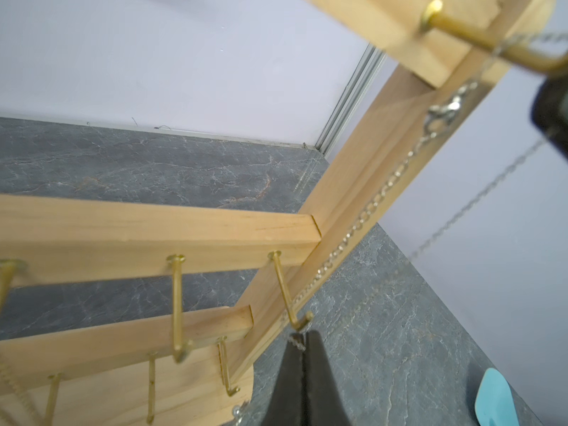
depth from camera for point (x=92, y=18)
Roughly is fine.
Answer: around 32 centimetres
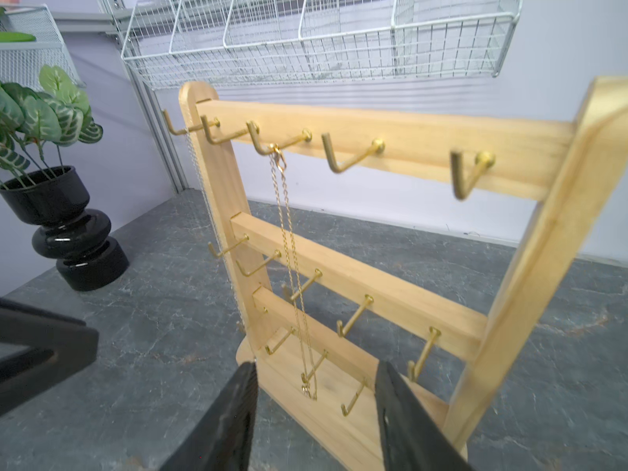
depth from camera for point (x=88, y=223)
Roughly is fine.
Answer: around 43 centimetres
